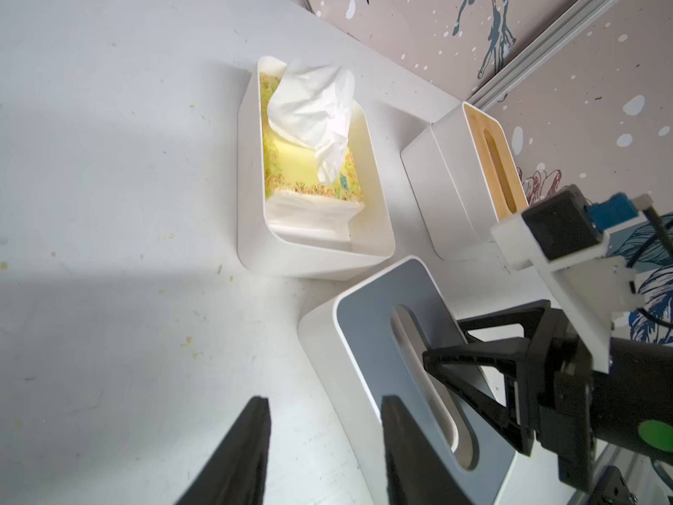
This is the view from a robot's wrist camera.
Question: The tissue paper at 313,114 — how far ahead of the fingertips along the approach axis in cm?
Answer: 20.8

Question: Based on the hand-eye camera, up or down to aim at the tissue paper at 313,114?
Answer: up

Question: From this vantage point, how far off is the open white box at 313,258 in cm?
Answer: 21.4

Question: How far left or right of the fingertips is the tissue paper at 313,114 in cm? Count left as positive.
Answer: +1.3

Question: Is the open white box at 313,258 to your left, gripper-wise? Write 1 for yes and 0 for no.
Answer: 1

